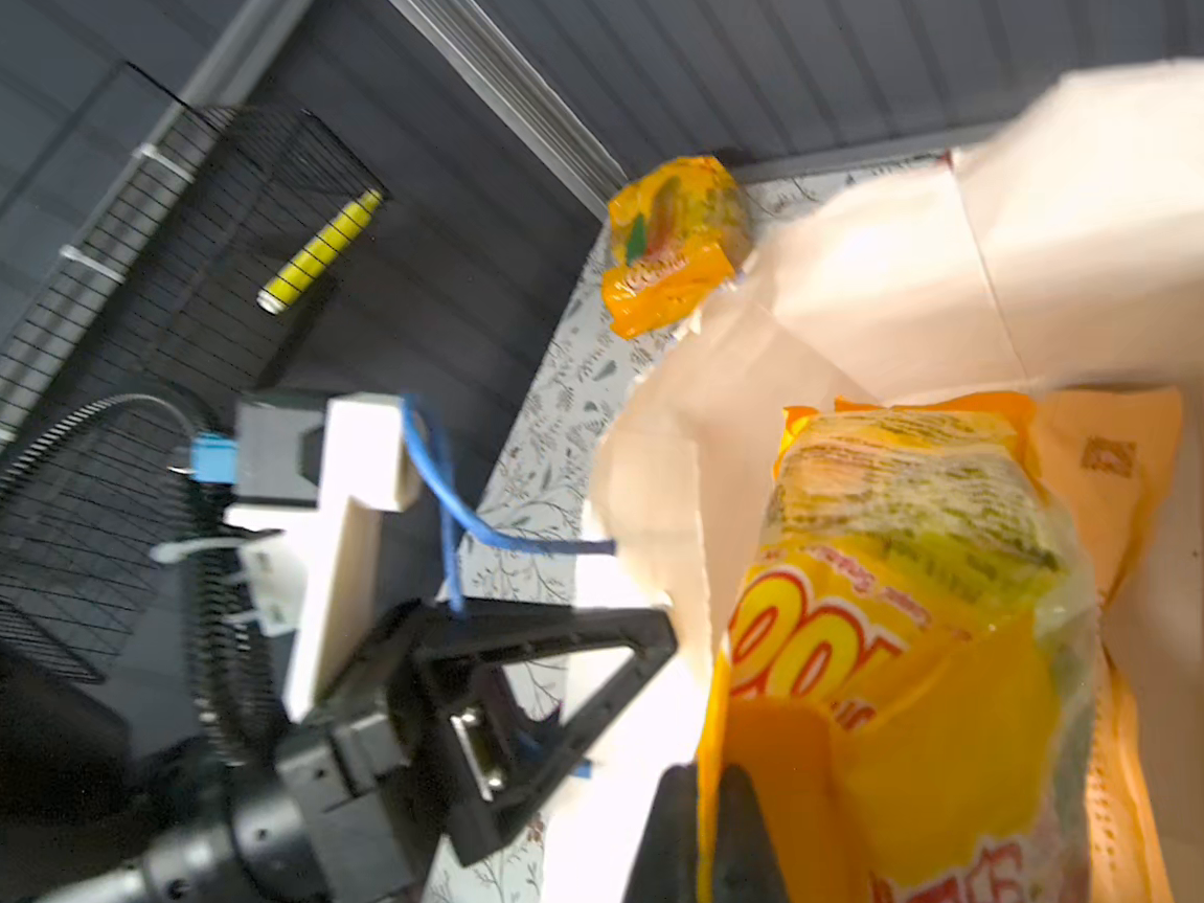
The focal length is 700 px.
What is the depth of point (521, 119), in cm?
78.1
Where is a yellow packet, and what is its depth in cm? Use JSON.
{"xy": [677, 216], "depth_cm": 67.0}
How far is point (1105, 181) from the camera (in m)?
0.19
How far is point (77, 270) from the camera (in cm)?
51.1
